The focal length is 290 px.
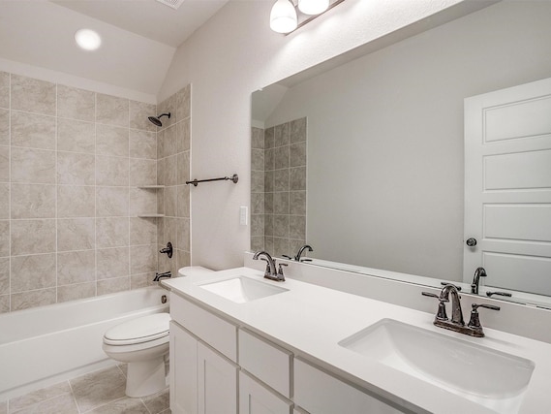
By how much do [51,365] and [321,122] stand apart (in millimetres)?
2469

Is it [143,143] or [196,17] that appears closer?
[196,17]

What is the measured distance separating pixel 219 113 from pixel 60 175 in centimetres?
157

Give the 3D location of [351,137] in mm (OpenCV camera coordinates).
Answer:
(353, -324, 1318)

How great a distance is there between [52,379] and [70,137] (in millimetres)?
1923

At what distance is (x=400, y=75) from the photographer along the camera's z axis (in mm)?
1143

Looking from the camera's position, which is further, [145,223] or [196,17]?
[145,223]

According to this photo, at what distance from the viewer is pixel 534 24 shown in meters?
0.83

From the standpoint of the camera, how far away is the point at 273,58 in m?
1.69

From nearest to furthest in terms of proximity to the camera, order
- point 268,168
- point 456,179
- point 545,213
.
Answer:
point 545,213 → point 456,179 → point 268,168

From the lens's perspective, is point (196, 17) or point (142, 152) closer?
point (196, 17)

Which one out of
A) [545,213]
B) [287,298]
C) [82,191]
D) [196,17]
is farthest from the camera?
[82,191]

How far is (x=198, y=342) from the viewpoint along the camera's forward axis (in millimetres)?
1272

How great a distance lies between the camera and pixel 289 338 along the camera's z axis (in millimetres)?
825

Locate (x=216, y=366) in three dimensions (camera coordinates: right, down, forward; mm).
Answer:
(-232, 629, 1144)

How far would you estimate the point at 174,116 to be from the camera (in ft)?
9.04

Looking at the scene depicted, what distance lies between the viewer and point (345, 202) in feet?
4.39

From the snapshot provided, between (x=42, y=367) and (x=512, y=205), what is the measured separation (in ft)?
9.39

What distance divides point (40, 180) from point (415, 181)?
113 inches

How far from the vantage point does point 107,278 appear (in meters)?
2.78

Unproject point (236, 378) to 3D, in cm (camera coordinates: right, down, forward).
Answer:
(-14, 62, 104)

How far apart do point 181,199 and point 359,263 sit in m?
1.87

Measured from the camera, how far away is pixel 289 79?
158 centimetres
